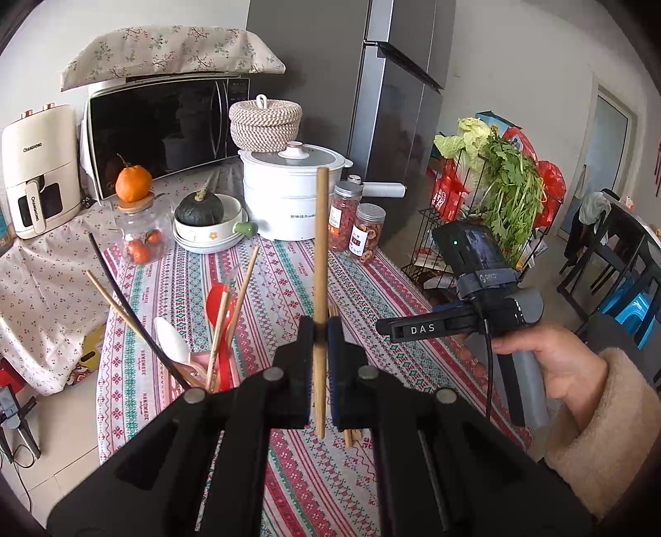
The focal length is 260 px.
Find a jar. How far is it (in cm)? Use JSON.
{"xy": [370, 217], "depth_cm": 46.6}
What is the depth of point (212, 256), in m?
0.492
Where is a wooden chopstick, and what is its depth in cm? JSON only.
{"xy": [226, 293], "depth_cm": 20.1}
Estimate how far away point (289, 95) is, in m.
0.714
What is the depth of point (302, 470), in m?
0.212
